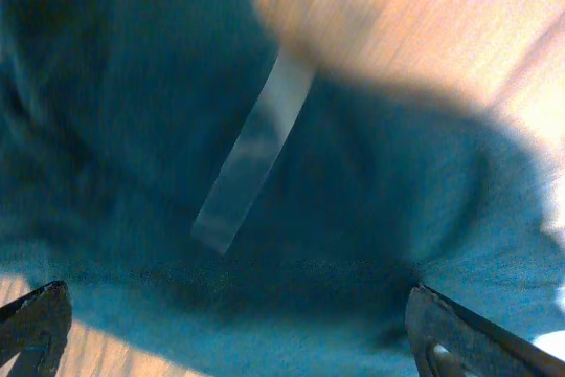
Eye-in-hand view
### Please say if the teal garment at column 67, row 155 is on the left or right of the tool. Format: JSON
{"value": "left"}

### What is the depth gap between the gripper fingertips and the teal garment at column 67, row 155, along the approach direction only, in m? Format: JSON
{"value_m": 0.059}

